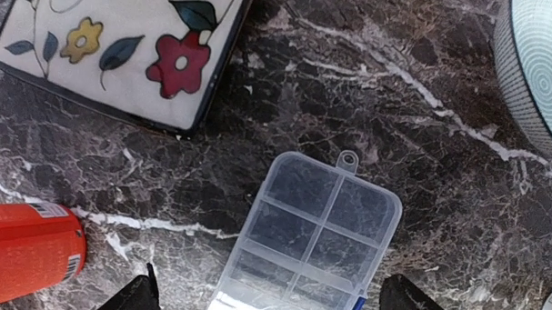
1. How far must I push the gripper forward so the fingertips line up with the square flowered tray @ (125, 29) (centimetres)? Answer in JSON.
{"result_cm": 12.1}
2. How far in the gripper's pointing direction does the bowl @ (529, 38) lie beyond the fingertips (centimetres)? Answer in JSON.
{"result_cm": 4.8}
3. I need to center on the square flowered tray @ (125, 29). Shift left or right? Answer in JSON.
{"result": "left"}
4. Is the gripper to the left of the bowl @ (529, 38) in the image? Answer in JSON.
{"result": true}
